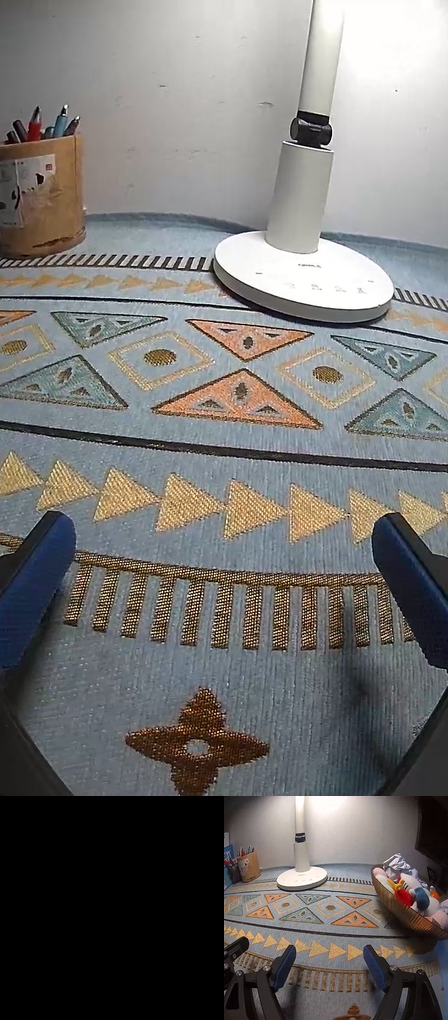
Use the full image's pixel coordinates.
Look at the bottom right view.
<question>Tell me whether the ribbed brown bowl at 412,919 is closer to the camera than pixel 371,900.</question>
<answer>yes</answer>
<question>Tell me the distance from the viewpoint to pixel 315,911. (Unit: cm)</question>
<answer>20.8 cm</answer>
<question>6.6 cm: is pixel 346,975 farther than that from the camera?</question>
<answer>yes</answer>
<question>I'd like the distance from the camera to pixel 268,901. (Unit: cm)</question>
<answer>22.8 cm</answer>
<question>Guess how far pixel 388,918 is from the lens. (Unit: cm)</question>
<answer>20.4 cm</answer>
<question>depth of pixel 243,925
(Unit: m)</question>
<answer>0.163 m</answer>
